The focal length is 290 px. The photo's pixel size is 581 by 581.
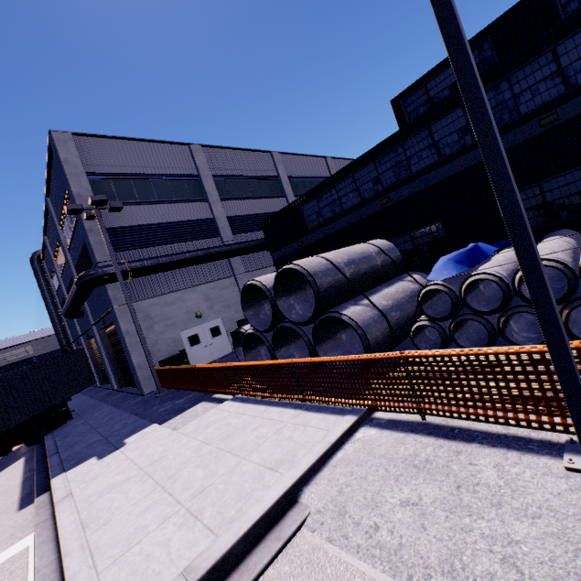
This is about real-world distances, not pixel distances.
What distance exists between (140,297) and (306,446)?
14865mm

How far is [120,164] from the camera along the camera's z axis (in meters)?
17.8

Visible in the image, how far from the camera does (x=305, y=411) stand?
6861 millimetres

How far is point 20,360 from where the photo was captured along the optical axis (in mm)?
47323

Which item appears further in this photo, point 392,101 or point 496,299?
point 392,101

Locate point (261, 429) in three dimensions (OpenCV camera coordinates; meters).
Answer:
(-0.67, 3.18, 6.71)

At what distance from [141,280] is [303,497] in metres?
16.0

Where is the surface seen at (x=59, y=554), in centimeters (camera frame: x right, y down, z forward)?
(-402, 458, 510)

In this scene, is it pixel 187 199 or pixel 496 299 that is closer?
pixel 496 299

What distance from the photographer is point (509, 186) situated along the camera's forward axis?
3186 millimetres

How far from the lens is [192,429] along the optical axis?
8175 millimetres

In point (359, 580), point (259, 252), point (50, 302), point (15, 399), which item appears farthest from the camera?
point (50, 302)

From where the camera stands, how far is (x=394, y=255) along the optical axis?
1189 cm

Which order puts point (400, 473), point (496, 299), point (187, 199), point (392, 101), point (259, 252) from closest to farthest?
point (400, 473)
point (496, 299)
point (392, 101)
point (187, 199)
point (259, 252)

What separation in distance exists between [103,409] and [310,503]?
1532 centimetres

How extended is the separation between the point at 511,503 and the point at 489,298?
18.5 feet

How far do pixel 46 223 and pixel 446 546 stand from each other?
32.9 metres

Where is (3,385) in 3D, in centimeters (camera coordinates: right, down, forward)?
(-1260, 417, 1286)

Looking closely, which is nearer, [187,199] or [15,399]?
[15,399]

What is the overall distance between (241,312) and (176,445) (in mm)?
13804

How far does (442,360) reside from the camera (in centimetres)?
462

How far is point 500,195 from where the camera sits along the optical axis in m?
3.26

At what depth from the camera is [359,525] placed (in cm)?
361
